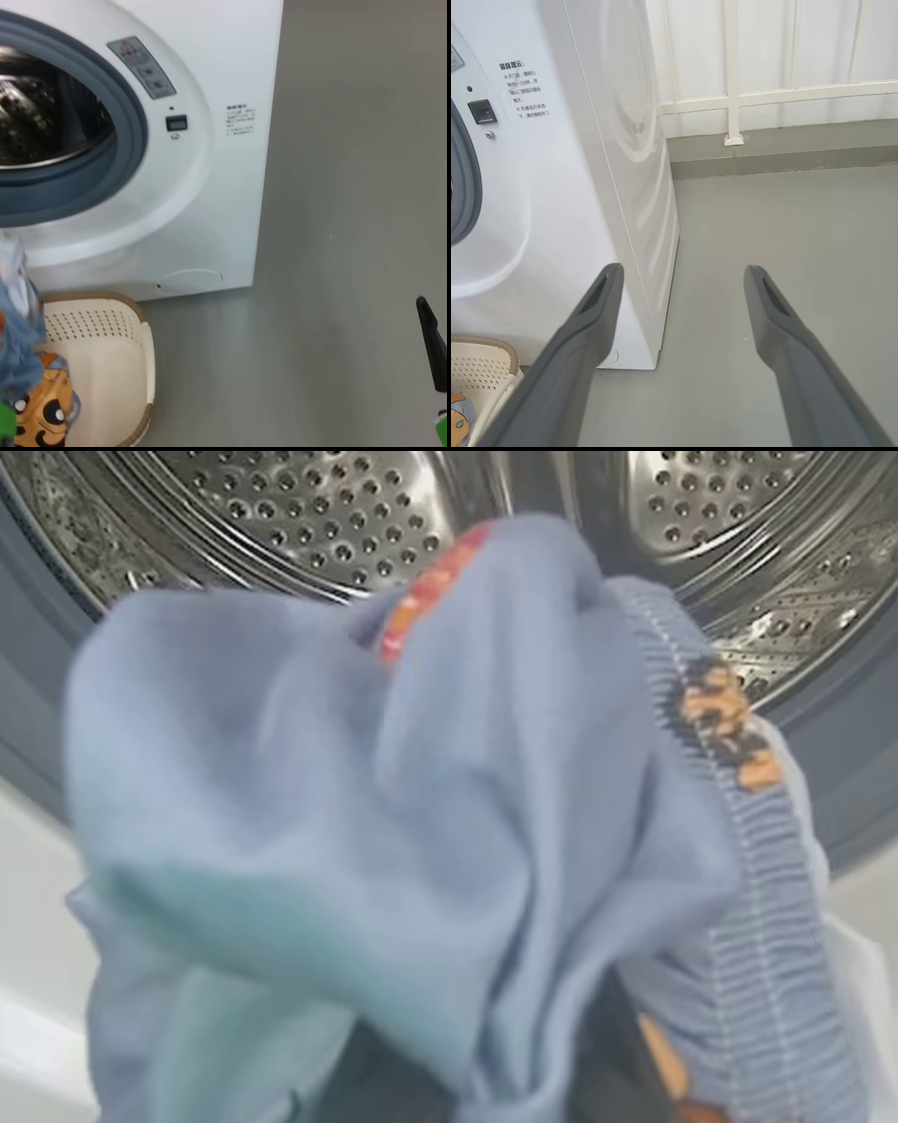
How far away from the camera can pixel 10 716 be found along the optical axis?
0.941 ft

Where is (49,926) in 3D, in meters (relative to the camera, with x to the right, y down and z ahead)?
(-0.113, 0.040, 0.321)

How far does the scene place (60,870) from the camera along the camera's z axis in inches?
12.29

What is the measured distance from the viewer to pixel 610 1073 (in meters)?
0.079

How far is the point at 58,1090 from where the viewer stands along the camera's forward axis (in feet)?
1.121

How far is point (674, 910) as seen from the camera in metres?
0.092

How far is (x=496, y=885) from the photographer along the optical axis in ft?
0.269

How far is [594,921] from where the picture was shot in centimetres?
8.7

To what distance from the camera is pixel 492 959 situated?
3.13 inches

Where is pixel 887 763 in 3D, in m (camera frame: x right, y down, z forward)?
(0.119, -0.006, 0.289)

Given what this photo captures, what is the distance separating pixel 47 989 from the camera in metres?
0.330

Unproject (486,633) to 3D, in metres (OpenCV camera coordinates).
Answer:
(0.003, -0.013, 0.092)
